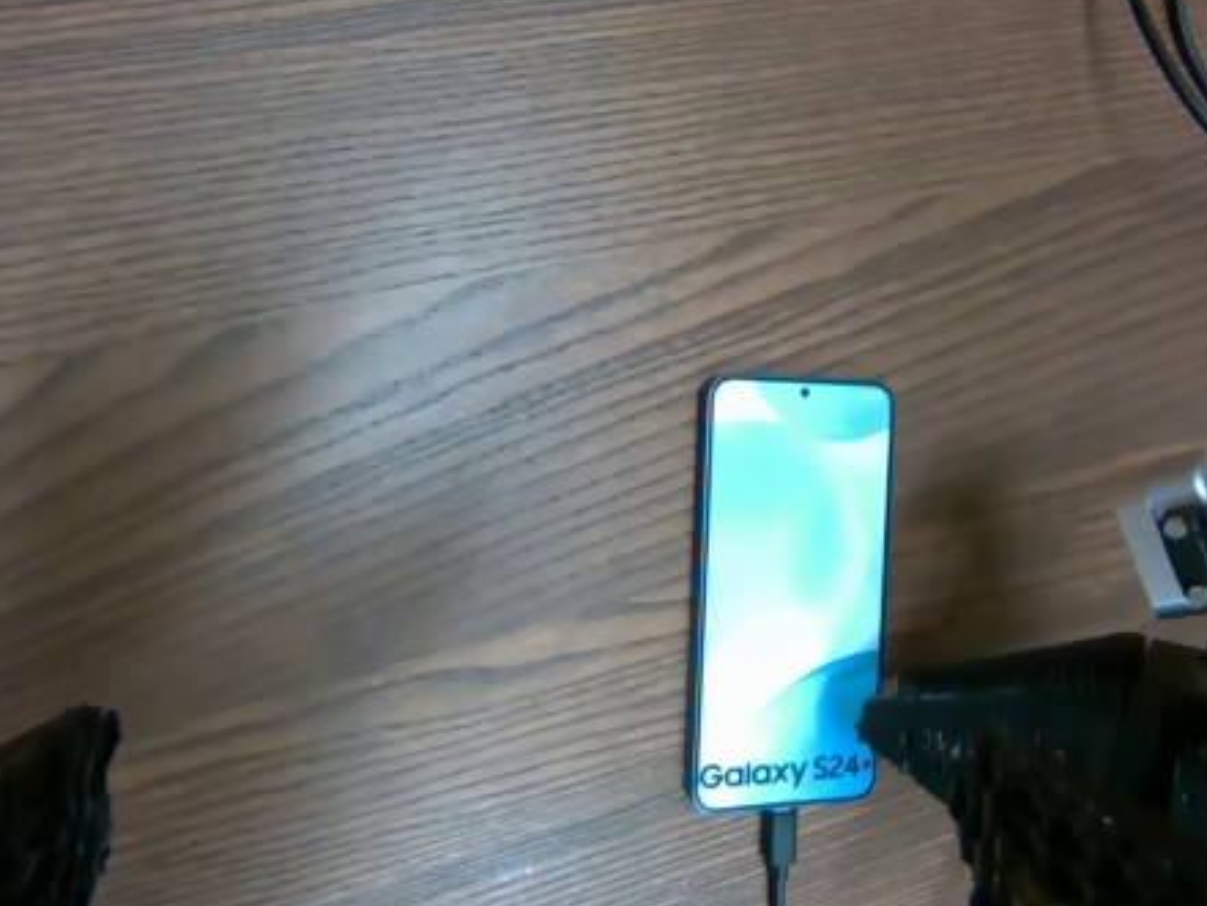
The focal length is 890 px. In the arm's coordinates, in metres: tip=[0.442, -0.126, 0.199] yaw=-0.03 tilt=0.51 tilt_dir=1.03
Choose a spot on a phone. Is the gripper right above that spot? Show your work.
Phone: at (795, 431)
Going straight down, the gripper lands at: (381, 544)
Gap right in the picture ≈ 0.146 m
Gap up in the picture ≈ 0.038 m
Picture right, in the arm's axes = (cos(yaw), sin(yaw)) = (cos(-0.03), sin(-0.03)) = (1.000, -0.030)
Picture up, in the arm's axes = (-sin(yaw), cos(yaw)) = (0.030, 1.000)
Move = gap right × picture right + gap up × picture up = 0.146 × (1.000, -0.030) + 0.038 × (0.030, 1.000) = (0.147, 0.034) m
Goal = tip + move = (0.442, -0.126) + (0.147, 0.034) = (0.589, -0.092) m
Distance to move = √(0.147² + 0.034²) = 0.151 m
Lined up (within 0.02 m)? 0.151 ≥ 0.02, so no
